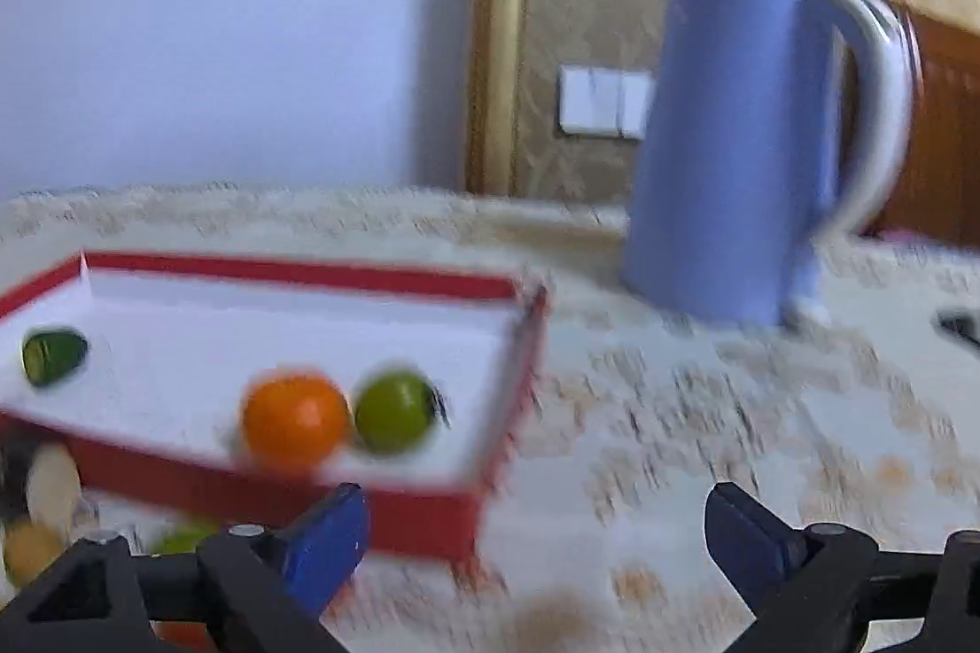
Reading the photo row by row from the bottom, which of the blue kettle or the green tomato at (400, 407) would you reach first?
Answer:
The green tomato
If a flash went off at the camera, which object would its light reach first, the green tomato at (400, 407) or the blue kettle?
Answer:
The green tomato
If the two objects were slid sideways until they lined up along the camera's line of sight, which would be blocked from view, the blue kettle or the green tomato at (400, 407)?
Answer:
The blue kettle
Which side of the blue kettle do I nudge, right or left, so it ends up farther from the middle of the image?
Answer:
Left
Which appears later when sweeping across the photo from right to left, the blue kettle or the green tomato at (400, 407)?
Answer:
The green tomato
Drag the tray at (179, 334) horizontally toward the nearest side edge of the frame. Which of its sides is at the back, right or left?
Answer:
Right
